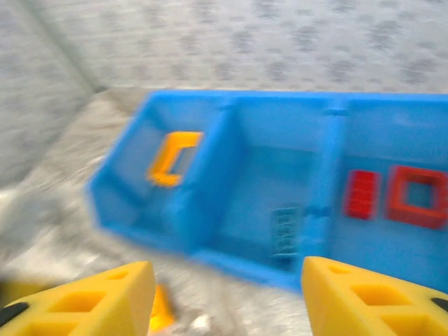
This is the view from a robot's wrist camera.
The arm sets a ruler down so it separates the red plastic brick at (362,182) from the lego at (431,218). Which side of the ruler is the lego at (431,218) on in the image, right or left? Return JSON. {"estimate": "right"}
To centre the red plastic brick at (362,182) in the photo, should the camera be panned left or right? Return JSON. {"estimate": "right"}
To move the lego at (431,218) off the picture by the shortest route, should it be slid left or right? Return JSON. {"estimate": "right"}
